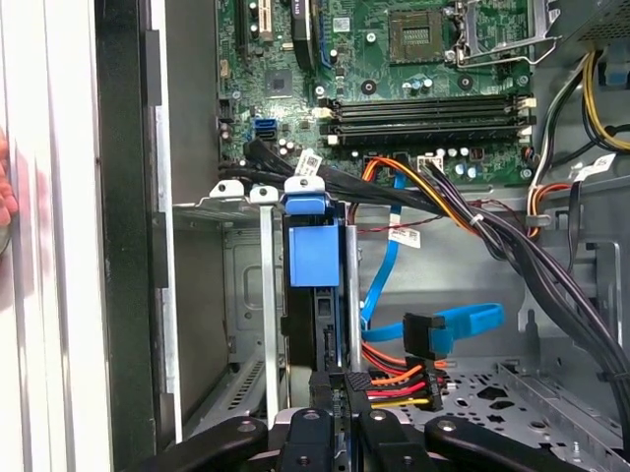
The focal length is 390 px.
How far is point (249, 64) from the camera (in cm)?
31.2
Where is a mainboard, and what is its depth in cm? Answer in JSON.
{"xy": [352, 81], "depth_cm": 30.8}
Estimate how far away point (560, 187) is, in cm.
27.0
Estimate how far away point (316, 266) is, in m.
0.17
